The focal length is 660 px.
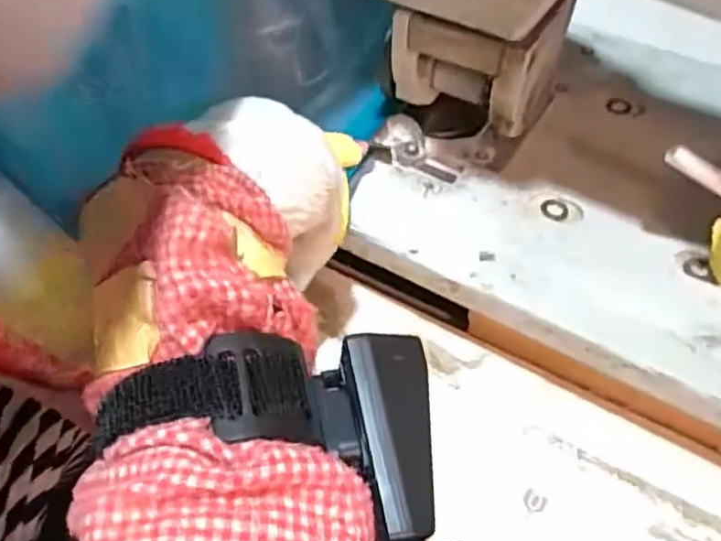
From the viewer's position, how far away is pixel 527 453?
1.072ft

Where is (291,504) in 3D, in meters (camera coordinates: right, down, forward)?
(-0.018, 0.060, 0.163)

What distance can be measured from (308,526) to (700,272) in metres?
0.256

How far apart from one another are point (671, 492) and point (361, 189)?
0.713ft

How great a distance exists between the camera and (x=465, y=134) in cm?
39.1

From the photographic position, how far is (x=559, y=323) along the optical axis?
0.314m

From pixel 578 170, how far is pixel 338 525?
0.916 ft

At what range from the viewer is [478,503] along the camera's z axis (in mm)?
312

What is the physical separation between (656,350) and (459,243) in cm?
10.4

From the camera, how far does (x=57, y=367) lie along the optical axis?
33.9 cm

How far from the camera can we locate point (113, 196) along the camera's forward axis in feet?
0.719

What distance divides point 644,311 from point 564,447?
0.077m

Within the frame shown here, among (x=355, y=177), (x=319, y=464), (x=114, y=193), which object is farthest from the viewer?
(x=355, y=177)

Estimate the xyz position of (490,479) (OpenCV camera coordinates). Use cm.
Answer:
(6.3, 10.3, 31.9)

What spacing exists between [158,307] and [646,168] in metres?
0.306

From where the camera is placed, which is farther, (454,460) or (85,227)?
(454,460)

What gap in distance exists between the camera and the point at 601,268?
1.084ft

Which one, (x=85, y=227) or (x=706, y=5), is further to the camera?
(x=706, y=5)

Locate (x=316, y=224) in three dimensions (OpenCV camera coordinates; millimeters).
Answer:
(-20, -19, 284)

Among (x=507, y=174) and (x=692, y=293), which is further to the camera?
(x=507, y=174)

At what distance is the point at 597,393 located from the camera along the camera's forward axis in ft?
1.141

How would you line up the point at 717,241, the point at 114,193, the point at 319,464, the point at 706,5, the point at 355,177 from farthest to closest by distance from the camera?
the point at 355,177
the point at 717,241
the point at 706,5
the point at 114,193
the point at 319,464

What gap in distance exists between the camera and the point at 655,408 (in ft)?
1.115
